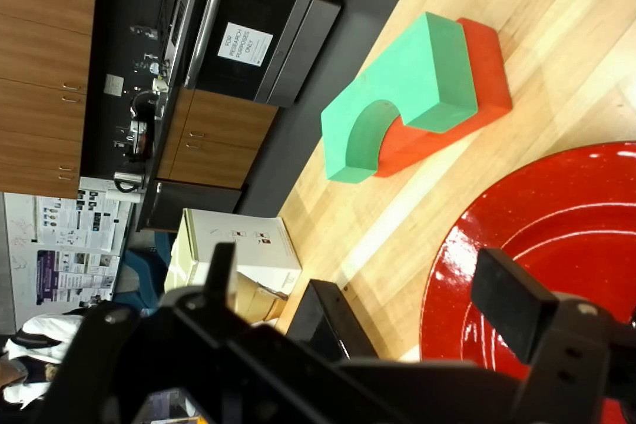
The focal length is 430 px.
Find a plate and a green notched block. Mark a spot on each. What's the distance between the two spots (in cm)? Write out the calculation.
Plate: at (565, 214), depth ≈ 26.6 cm
Green notched block: at (413, 84), depth ≈ 31.3 cm
Difference across the image ≈ 12.2 cm
Depth difference = 31.3 − 26.6 = 4.7 cm
Total distance = √(difference across the image² + depth difference²) = √(12.2² + 4.7²) = 13.1 cm
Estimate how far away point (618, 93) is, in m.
0.259
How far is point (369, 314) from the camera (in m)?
0.455
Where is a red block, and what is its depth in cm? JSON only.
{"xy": [410, 143], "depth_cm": 37.1}
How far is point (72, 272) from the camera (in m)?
4.992
